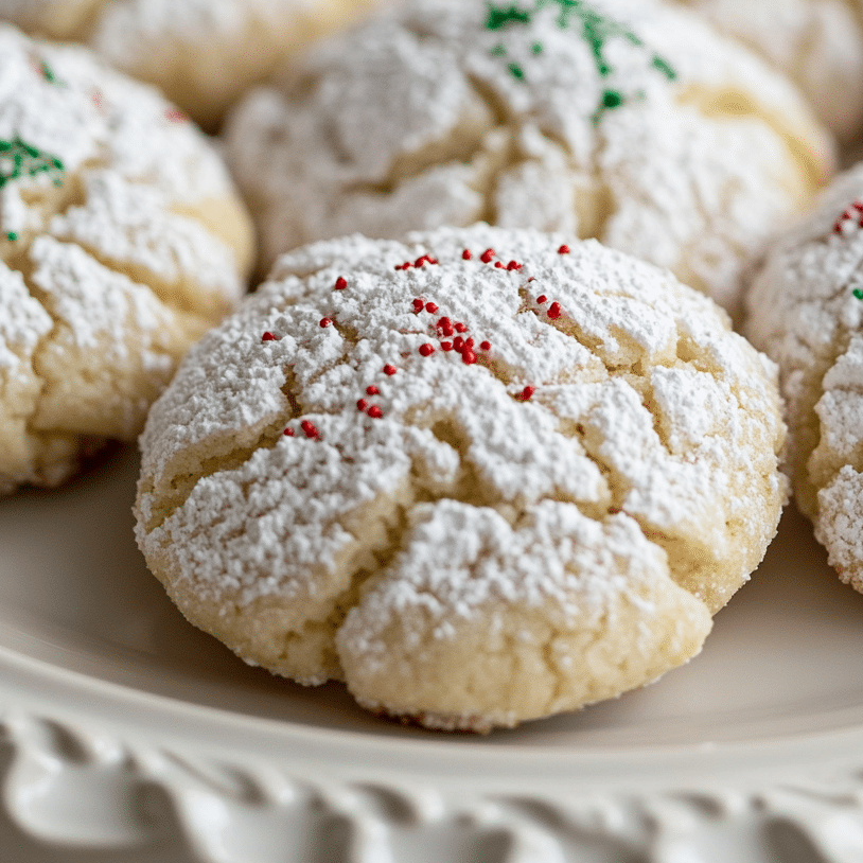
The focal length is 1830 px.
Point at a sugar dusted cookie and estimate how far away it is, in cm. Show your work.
Location: (461, 473)
Edge pixels: (140, 487), (774, 460)
Size in pixels = sqrt((774 - 140)^2 + (487 - 460)^2) = 635 px
Real size ≈ 5.4 cm
Distance from the camera = focal length * real size / size in pixels = 1830 * 5.4 / 635 = 15.6 cm
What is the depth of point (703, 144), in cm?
19.6
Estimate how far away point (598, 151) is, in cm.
19.2
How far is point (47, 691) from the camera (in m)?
0.152
